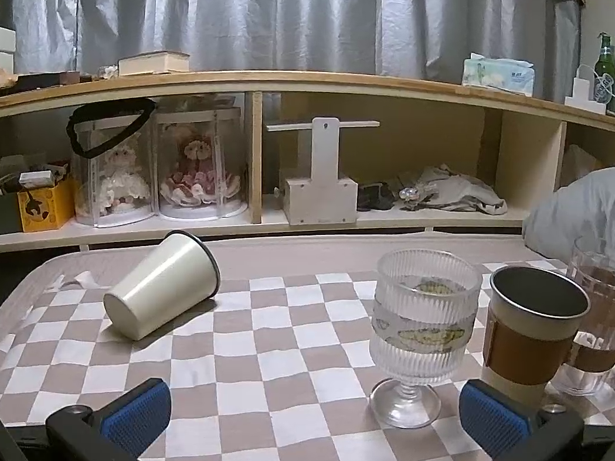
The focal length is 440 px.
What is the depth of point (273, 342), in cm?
41.0
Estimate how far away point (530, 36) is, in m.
1.036
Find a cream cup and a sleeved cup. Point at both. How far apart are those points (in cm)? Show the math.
Cream cup: at (161, 285), depth: about 40.2 cm
Sleeved cup: at (536, 337), depth: about 28.4 cm
Gap across the image: about 30.8 cm
Depth gap = 40.2 - 28.4 = 11.8 cm
Total distance = sqrt(gap across the image^2 + depth gap^2) = sqrt(30.8^2 + 11.8^2) = 33.0 cm
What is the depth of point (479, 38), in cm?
105.7
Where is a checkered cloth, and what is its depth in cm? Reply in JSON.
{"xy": [258, 381], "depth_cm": 36.1}
